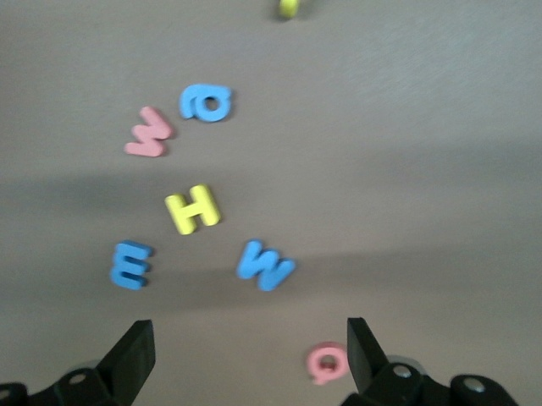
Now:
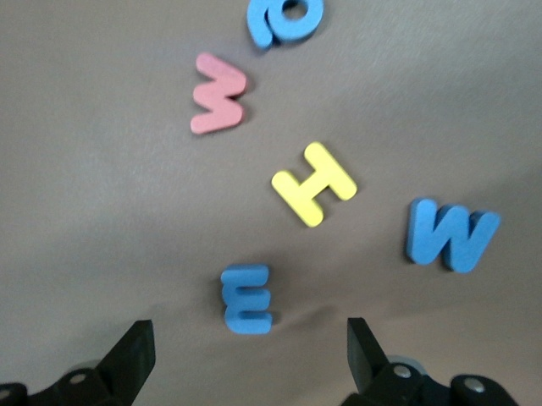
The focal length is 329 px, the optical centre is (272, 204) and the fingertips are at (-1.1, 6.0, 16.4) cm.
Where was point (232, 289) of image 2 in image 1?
[121, 256]
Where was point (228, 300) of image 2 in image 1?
[115, 262]
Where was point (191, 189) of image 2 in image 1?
[114, 184]
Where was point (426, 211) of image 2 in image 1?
[253, 247]
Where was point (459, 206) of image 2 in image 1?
[274, 251]
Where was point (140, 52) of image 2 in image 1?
[108, 87]
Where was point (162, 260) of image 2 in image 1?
[83, 221]
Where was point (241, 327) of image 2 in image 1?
[119, 281]
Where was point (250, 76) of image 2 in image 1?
[174, 130]
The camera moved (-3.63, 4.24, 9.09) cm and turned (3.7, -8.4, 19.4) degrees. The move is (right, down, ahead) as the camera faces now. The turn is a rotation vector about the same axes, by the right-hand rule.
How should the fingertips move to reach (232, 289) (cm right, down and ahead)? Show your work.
In image 1: (121, 256)
Lens distortion: small
With the camera's turn undone = (121, 256) rotated by (-3.7, 8.4, -19.4) degrees = (201, 313)
Disparity in x = 201 − 232 = -31 px
Pixels from centre = 201 − 272 = -71 px
Depth = (focal length × move right − pixels from centre × move ahead) ÷ disparity = (329 × (-3.63) − (-71) × 9.09) ÷ (-31) = (-1194.27 − (-645.39)) ÷ (-31) = -548.88 ÷ (-31) = 17.7 cm
Right of the camera = (x − centre x) × depth ÷ focal length = (232 − 272) × 17.7 ÷ 329 = -2.2 cm
Down from the camera = (y − centre y) × depth ÷ focal length = (289 − 204) × 17.7 ÷ 329 = 4.6 cm
From the fingertips = (right, down, depth) − fingertips = (-2.2, 4.6, 17.7) − (-1.1, 6.0, 16.4) = (-1.1, -1.4, 1.3) cm
Between the fingers? maybe
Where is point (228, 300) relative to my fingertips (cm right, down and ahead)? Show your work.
In image 1: (115, 262)
Lens distortion: small
With the camera's turn undone = (115, 262) rotated by (-3.7, 8.4, -19.4) degrees = (198, 320)
Disparity in x = 198 − 228 = -30 px
Pixels from centre = 198 − 272 = -74 px
Depth = (focal length × move right − pixels from centre × move ahead) ÷ disparity = (329 × (-3.63) − (-74) × 9.09) ÷ (-30) = (-1194.27 − (-672.66)) ÷ (-30) = -521.61 ÷ (-30) = 17.4 cm
Right of the camera = (x − centre x) × depth ÷ focal length = (228 − 272) × 17.4 ÷ 329 = -2.3 cm
Down from the camera = (y − centre y) × depth ÷ focal length = (300 − 204) × 17.4 ÷ 329 = 5.1 cm
From the fingertips = (right, down, depth) − fingertips = (-2.3, 5.1, 17.4) − (-1.1, 6.0, 16.4) = (-1.2, -0.9, 1.0) cm
Between the fingers? maybe
